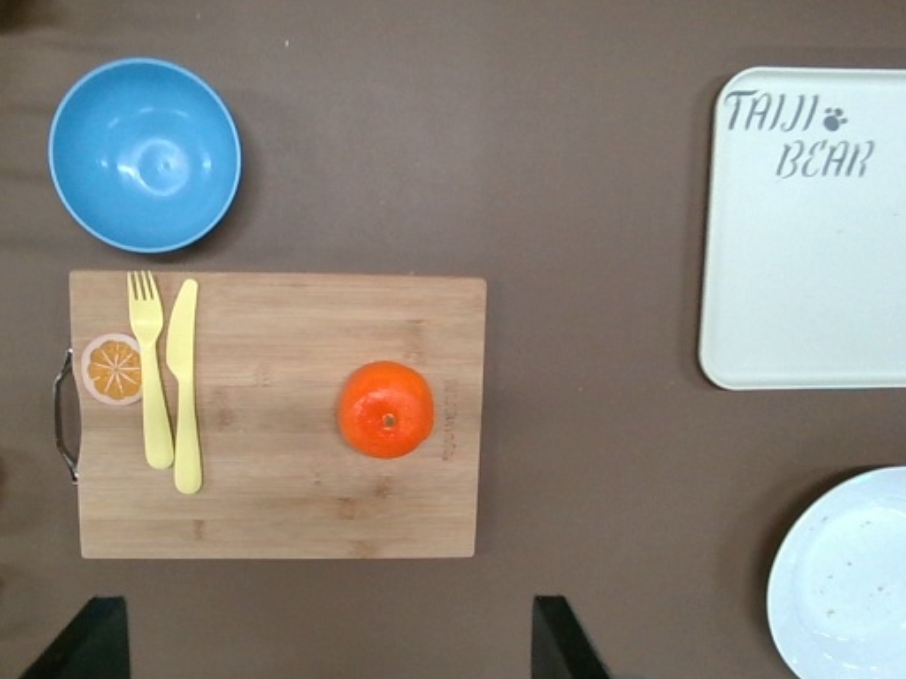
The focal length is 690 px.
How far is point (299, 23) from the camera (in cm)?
52.9
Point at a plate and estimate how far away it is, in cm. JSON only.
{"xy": [852, 587], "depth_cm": 62.6}
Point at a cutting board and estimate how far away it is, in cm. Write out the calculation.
Pixel: (289, 490)
Edges: (80, 413), (480, 413)
Size in the image = 480 - 80 = 400 px
Physical size: about 32.3 cm
Distance from the camera = focal length * physical size / size in the image = 690 * 32.3 / 400 = 55.7 cm
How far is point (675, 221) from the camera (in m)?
0.570
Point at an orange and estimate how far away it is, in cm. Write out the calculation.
Pixel: (388, 414)
Edges: (338, 409), (434, 409)
Size in the image = 434 - 338 = 96 px
Physical size: about 7.2 cm
Distance from the camera = focal length * physical size / size in the image = 690 * 7.2 / 96 = 51.8 cm
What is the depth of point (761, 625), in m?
0.628
